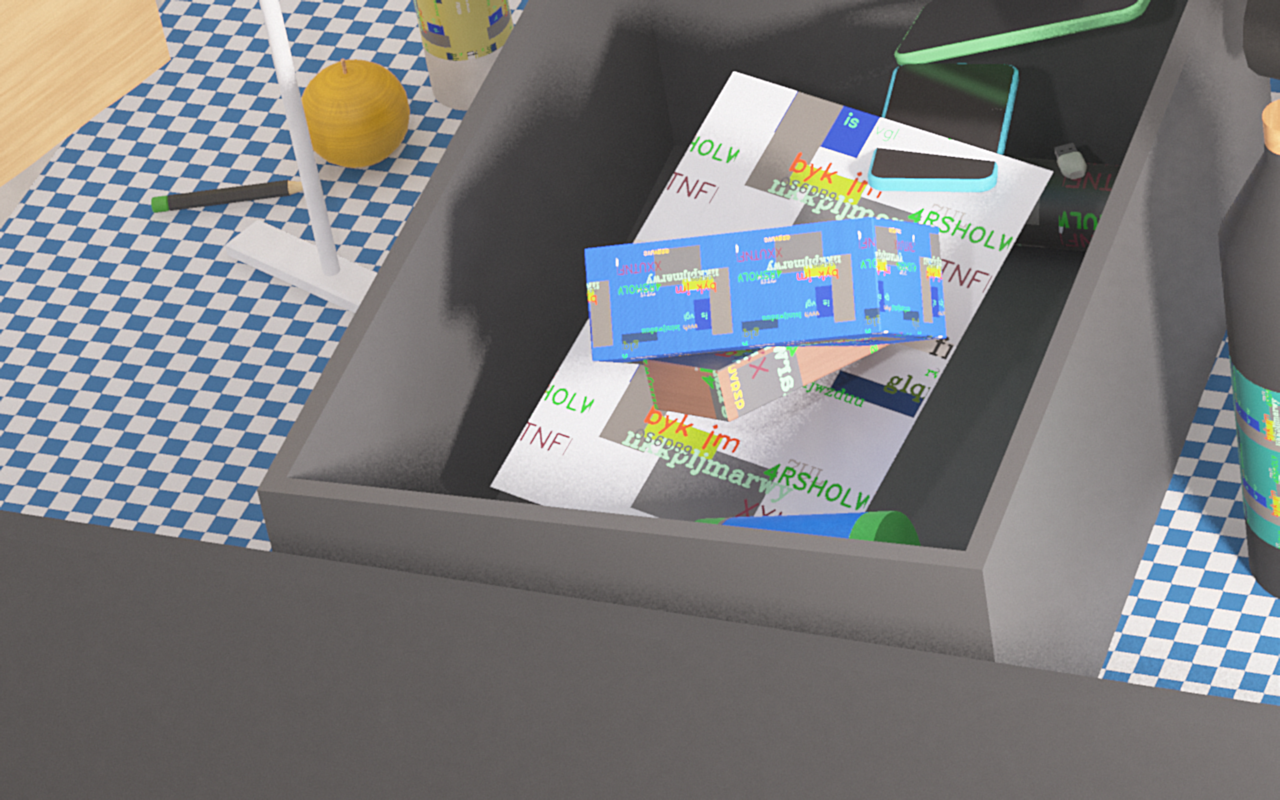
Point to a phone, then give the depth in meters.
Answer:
[951, 115], 3.038 meters

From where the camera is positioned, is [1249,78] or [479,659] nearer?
[479,659]

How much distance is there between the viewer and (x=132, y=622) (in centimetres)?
273.9

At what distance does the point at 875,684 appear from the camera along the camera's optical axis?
8.407ft

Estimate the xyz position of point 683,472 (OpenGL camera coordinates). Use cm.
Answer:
(2.4, -4.0, -292.7)

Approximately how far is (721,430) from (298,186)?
51.4 centimetres

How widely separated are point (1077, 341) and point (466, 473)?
423 millimetres

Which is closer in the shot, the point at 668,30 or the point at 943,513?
the point at 943,513

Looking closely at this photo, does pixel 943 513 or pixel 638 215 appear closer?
pixel 943 513

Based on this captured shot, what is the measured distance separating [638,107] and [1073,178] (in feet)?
0.937

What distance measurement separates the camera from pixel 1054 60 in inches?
125.64

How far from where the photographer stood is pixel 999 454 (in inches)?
120.34

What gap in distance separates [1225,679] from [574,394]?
0.400 metres

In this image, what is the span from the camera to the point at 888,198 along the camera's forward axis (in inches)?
117.67

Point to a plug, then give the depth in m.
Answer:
(1070,161), 3.160 m

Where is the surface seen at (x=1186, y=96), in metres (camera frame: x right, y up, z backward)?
(0.308, 0.171, -2.969)

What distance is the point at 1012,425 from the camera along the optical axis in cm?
307.5

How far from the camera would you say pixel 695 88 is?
3.297 m

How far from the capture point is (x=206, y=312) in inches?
128.92
